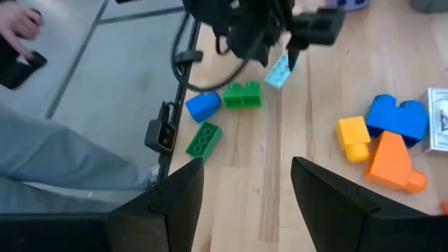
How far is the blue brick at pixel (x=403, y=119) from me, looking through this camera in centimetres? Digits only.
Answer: 28.8
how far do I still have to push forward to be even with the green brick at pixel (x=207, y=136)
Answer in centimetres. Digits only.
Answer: 24.7
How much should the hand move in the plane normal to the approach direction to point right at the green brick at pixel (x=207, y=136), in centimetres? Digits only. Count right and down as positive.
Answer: [-4.0, 9.0]
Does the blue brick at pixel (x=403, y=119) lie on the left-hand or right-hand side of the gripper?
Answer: right
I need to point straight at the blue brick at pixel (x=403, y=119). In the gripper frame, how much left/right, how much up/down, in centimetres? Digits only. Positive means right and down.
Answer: [21.9, 3.6]
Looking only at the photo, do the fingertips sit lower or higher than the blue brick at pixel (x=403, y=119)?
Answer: lower
